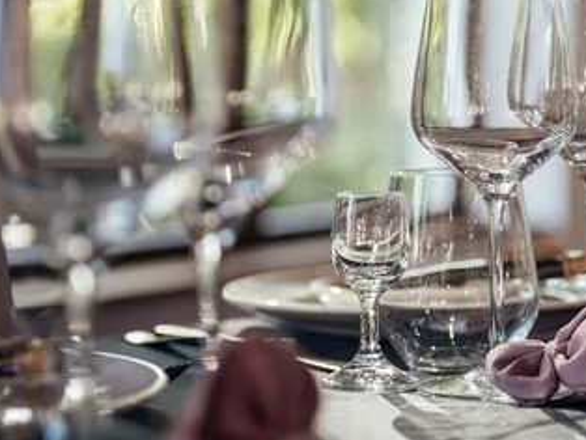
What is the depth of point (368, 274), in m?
0.848
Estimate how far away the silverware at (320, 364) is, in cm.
89.9
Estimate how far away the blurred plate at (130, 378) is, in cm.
80.7
